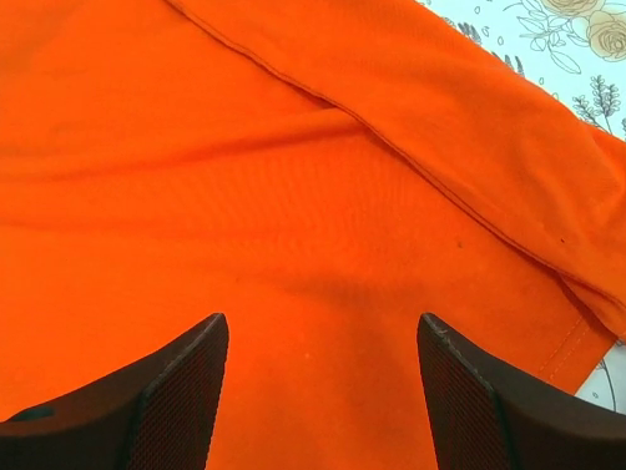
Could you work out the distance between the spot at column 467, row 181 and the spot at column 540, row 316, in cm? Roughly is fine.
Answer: 8 centimetres
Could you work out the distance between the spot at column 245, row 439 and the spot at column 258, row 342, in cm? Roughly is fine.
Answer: 5 centimetres
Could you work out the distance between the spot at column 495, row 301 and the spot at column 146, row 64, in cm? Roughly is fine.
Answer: 25 centimetres
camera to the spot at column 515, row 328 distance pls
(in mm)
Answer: 244 millimetres
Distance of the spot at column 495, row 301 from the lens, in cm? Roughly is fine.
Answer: 25 centimetres
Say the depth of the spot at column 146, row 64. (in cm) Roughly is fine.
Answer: 31 centimetres
